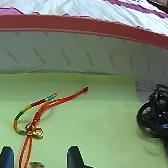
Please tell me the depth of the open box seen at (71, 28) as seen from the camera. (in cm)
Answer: Maybe 16.4 cm.
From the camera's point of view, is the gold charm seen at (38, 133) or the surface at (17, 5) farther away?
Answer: It's the surface at (17, 5).
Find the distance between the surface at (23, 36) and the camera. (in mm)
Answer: It's about 156 mm away.
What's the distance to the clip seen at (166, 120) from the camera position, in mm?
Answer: Depth: 170 mm.
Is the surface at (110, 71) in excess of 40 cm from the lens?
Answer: no
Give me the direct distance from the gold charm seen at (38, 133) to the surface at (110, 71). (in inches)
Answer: Straight line: 4.4 in.
